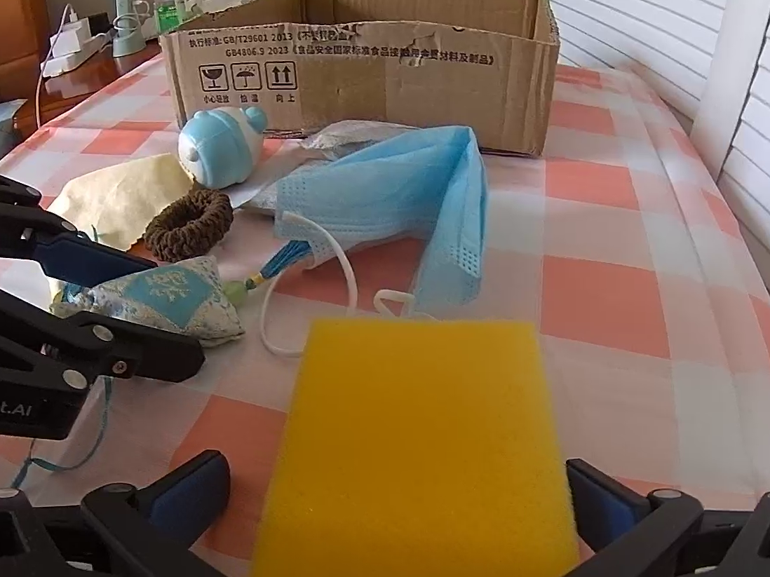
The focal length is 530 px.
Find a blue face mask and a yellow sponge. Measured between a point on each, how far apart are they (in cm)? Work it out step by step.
Blue face mask: at (421, 181), depth ≈ 19.9 cm
Yellow sponge: at (421, 482), depth ≈ 11.5 cm
Gap across the image ≈ 9.3 cm
Depth gap = 19.9 − 11.5 = 8.4 cm
Total distance = √(gap across the image² + depth gap²) = √(9.3² + 8.4²) = 12.5 cm
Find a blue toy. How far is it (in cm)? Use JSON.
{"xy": [222, 140], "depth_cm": 24.6}
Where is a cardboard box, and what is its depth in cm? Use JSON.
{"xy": [421, 55], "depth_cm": 26.2}
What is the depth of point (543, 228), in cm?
24.7
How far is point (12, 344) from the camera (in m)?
0.10
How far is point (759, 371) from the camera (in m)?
0.18
